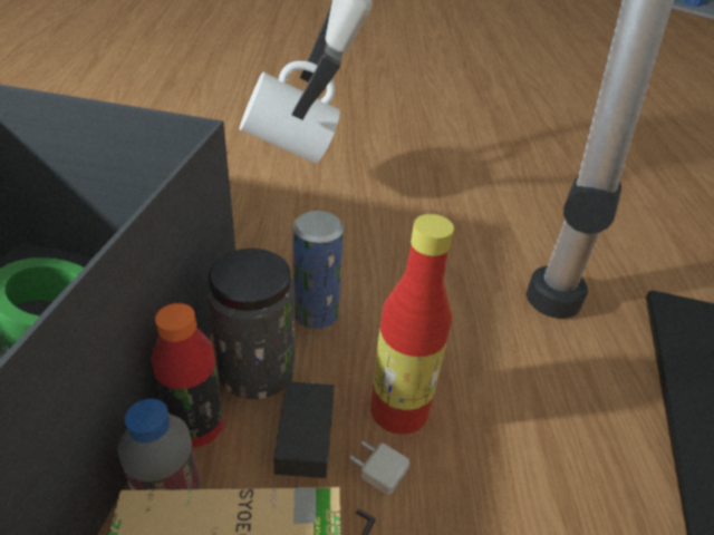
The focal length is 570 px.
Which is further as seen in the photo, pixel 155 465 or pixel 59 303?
pixel 155 465

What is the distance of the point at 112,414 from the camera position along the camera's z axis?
0.453m

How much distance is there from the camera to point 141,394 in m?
0.497

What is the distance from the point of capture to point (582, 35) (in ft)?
5.071

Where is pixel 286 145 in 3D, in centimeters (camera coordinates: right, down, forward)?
(-9.0, -15.6, 72.7)

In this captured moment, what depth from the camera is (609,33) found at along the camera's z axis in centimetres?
156.8

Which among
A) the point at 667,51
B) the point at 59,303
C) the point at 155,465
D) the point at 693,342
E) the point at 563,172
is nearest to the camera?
the point at 59,303

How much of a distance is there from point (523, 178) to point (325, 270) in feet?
1.608

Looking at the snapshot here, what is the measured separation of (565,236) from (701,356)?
206 mm

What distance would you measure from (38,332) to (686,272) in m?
0.780

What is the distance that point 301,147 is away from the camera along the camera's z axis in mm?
726

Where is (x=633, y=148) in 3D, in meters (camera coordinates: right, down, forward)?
(0.510, -0.219, 1.054)

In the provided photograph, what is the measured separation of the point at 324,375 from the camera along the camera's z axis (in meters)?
0.608

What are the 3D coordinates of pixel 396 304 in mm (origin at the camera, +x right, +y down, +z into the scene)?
(33, 31, 471)

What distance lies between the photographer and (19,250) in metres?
0.724

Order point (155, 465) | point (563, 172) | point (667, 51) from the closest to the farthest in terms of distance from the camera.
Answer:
point (155, 465) → point (563, 172) → point (667, 51)

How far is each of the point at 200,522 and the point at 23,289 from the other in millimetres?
357

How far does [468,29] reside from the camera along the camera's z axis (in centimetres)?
151.8

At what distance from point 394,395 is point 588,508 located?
20.0cm

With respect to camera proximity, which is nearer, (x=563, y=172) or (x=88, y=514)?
(x=88, y=514)

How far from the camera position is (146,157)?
606mm

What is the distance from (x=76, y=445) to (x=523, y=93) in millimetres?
1102
